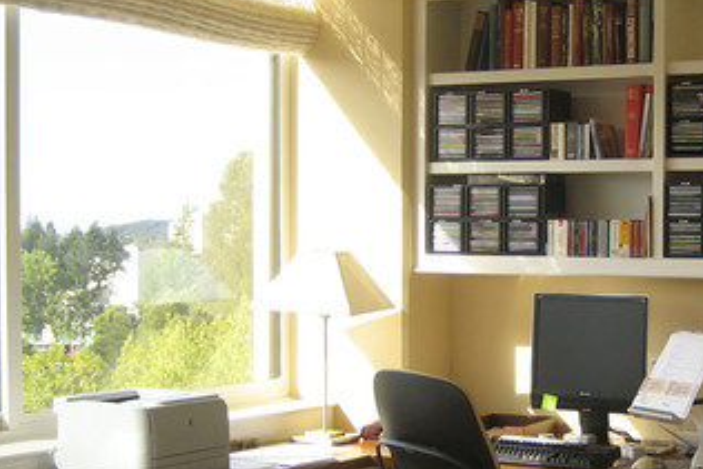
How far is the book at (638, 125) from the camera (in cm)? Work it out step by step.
Edges: (639, 82), (634, 159)
True size ≈ 25.0 cm
Apparent size = √((639 - 634)² + (159 - 82)²) = 77 px
Focal length ≈ 1410 px
Distance = focal length · true size / apparent size = 1410 · 25.0 / 77 = 457.8 cm
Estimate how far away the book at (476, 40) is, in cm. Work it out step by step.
Edges: (484, 10), (475, 71)
True size ≈ 21.2 cm
Apparent size = √((484 - 475)² + (71 - 10)²) = 62 px
Distance = focal length · true size / apparent size = 1410 · 21.2 / 62 = 482.1 cm
